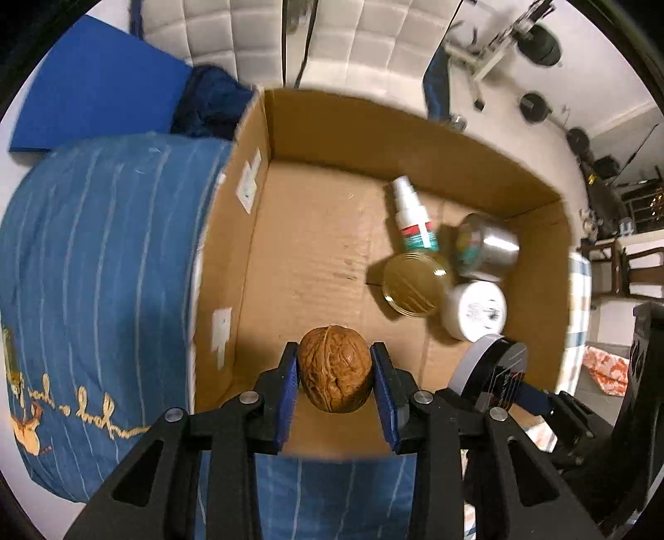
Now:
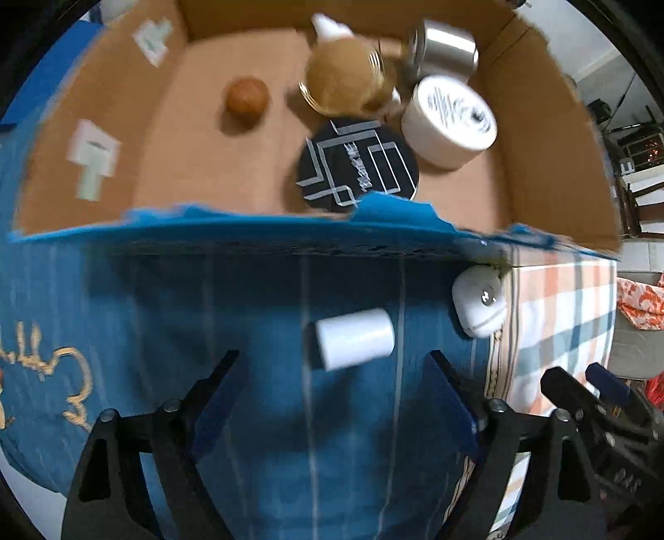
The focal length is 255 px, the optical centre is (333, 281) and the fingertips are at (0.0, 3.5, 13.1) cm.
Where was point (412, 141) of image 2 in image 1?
[446, 324]
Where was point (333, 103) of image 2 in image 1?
[405, 307]
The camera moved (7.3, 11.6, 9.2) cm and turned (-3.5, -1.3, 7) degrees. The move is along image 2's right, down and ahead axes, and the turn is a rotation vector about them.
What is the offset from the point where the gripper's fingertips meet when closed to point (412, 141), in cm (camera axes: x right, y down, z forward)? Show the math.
In image 1: (446, 324)
Lens distortion: too large to triangulate
Estimated depth ≈ 15.7 cm
Right of the camera ≈ 5.7 cm
Down from the camera ≈ -10.1 cm
Offset = (right, down, depth) - fingertips = (5.7, -10.1, 15.7) - (0.0, 3.5, 13.1) = (5.7, -13.6, 2.6) cm
Between the fingers? no
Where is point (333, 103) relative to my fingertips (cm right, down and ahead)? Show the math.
In image 1: (405, 307)
Lens distortion: too large to triangulate
Estimated depth ≈ 13.5 cm
Right of the camera ≈ 0.0 cm
Down from the camera ≈ -11.5 cm
Offset = (right, down, depth) - fingertips = (0.0, -11.5, 13.5) - (0.0, 3.5, 13.1) = (0.0, -15.0, 0.4) cm
Between the fingers? no
